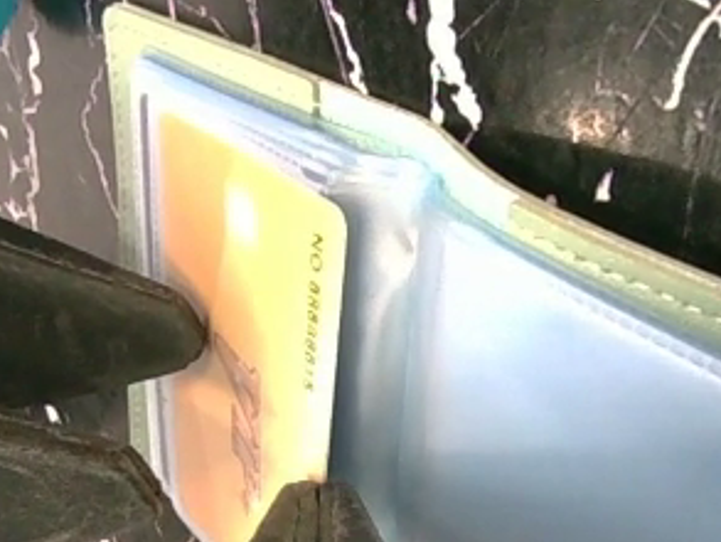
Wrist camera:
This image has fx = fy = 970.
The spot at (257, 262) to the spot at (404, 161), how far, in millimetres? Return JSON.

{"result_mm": 31}

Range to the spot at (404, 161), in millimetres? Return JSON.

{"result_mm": 130}

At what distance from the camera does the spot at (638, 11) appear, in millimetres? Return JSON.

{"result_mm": 105}

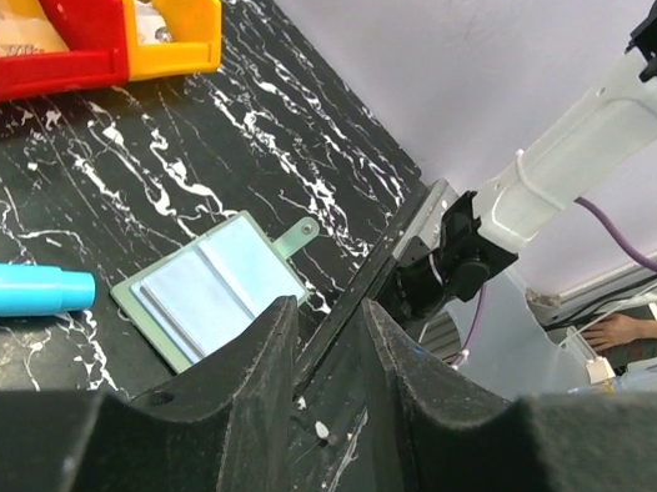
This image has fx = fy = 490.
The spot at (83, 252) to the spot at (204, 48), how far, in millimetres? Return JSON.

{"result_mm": 256}

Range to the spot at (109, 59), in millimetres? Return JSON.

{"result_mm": 410}

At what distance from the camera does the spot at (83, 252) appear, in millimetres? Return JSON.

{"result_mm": 357}

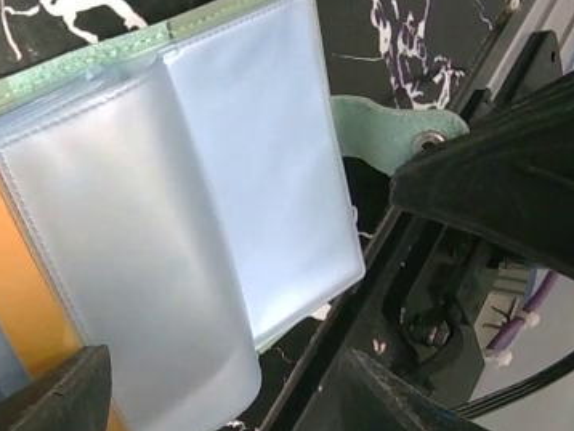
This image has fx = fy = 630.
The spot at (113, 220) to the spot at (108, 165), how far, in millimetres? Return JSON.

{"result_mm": 13}

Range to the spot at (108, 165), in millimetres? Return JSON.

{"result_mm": 142}

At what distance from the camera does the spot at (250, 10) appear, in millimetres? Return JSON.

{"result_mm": 174}

